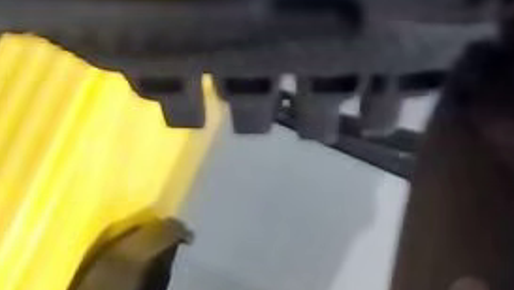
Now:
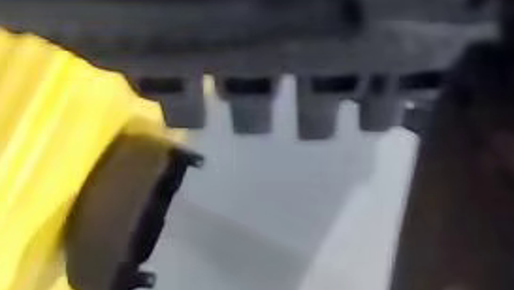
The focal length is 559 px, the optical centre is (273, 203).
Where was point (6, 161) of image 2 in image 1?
[3, 255]
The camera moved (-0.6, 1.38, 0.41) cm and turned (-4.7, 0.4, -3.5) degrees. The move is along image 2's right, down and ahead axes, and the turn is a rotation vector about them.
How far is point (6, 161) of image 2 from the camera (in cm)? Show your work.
In image 1: (3, 255)
Lens distortion: small
With the camera's turn undone = (3, 255) rotated by (4.7, -0.4, 3.5) degrees = (-2, 192)
Disparity in y = 192 - 161 = 31 px
Pixels from centre = 192 - 203 = -11 px
Depth = (focal length * move down - pixels from centre * move ahead) / disparity = (559 * 1.38 - (-11) * 0.41) / 31 = (771.42 - (-4.51)) / 31 = 775.93 / 31 = 25.0 cm
